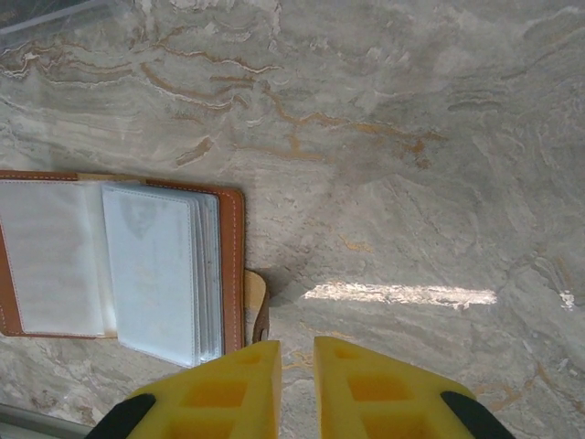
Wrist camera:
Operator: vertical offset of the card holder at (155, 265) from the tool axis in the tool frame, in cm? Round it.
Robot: 3 cm down.
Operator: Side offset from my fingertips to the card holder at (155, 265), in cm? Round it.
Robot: 7 cm to the left.
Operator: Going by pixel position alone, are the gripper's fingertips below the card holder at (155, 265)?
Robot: Yes.
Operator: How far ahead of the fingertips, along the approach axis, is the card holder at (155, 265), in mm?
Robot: 88 mm.
